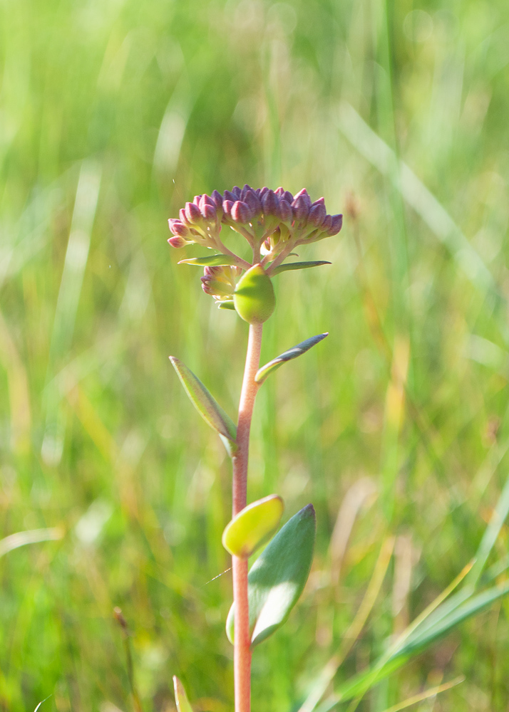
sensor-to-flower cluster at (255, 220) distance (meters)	0.219
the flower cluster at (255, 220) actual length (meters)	0.045
